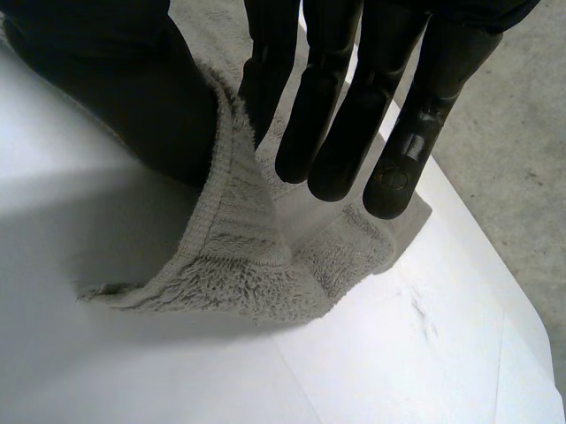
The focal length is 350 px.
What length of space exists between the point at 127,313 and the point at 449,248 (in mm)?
398

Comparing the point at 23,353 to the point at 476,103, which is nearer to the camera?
the point at 23,353

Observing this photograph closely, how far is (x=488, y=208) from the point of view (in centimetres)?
59.4

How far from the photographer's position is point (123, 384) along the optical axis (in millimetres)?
125

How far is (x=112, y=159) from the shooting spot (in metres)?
0.167

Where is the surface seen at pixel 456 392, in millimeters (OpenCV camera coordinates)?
(140, 146, 274)

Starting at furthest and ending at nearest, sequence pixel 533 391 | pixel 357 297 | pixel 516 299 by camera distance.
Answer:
pixel 516 299 > pixel 533 391 > pixel 357 297

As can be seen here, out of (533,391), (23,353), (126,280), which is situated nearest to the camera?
(23,353)

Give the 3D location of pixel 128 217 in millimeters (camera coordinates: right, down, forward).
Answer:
(-68, 4, 157)

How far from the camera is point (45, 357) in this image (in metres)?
0.114

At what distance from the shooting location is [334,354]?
0.204 metres

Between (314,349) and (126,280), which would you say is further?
(314,349)

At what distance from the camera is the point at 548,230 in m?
0.554

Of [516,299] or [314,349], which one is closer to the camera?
[314,349]

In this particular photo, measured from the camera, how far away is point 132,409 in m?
0.123

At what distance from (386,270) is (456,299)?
129 mm

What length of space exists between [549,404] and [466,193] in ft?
1.073

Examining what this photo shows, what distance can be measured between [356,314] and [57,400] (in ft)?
0.579

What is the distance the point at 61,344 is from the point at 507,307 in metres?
0.538

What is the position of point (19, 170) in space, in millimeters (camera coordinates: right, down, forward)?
(-103, -15, 136)

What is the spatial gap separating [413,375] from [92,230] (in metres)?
0.229

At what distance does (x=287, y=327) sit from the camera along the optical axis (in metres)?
0.191

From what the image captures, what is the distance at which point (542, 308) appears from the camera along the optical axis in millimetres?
585
